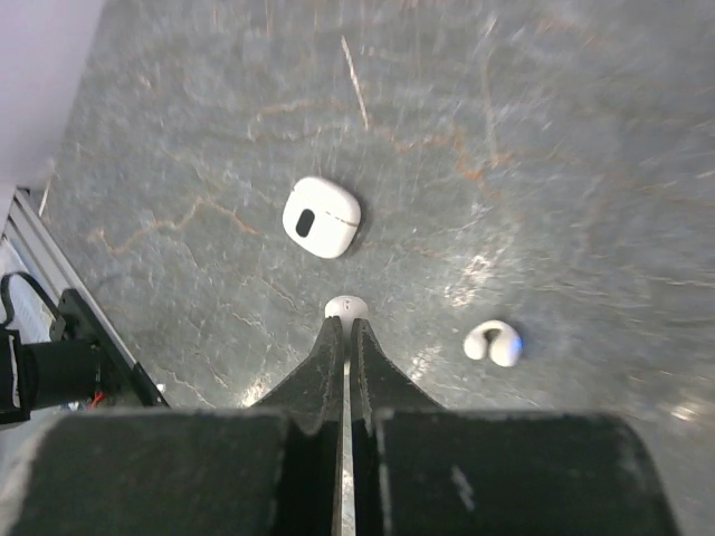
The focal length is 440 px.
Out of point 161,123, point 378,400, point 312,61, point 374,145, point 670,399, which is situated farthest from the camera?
point 161,123

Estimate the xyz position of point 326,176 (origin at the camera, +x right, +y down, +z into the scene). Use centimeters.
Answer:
(-2.0, -6.3, 29.8)

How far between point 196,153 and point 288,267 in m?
0.148

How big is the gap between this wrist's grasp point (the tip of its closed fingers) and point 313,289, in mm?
154

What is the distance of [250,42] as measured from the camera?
34.4 cm

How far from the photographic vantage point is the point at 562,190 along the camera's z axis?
21.6 cm

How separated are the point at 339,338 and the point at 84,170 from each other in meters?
0.490

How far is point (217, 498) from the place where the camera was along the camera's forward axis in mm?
30

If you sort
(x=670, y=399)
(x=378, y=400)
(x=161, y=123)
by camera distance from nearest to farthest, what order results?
(x=378, y=400)
(x=670, y=399)
(x=161, y=123)

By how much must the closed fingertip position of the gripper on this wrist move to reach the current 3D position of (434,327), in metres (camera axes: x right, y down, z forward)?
(0.047, 0.013, 0.103)

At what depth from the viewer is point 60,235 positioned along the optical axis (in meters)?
0.513

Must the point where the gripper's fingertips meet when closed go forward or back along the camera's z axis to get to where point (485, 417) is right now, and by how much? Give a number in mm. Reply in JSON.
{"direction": "back", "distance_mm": 115}

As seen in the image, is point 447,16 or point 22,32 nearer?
point 447,16

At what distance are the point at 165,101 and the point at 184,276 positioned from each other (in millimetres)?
168

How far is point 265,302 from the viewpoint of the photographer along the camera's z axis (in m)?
0.326

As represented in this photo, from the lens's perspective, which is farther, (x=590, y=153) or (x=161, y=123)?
(x=161, y=123)

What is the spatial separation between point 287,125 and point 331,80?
0.150 ft

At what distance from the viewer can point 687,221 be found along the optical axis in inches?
7.42

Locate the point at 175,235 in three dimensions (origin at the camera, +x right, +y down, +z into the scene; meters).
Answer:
(-0.160, -0.030, 0.388)

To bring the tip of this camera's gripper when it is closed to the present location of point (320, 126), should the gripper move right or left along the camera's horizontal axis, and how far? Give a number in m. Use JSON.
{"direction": "left", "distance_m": 0.023}

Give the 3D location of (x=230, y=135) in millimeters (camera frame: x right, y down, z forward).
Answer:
(-101, -108, 353)

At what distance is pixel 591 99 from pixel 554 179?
0.134ft

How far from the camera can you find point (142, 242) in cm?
41.8

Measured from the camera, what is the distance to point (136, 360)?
416 millimetres

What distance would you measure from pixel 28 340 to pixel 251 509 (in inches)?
25.92

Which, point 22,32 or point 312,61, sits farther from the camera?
point 22,32

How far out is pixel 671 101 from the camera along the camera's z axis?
193 millimetres
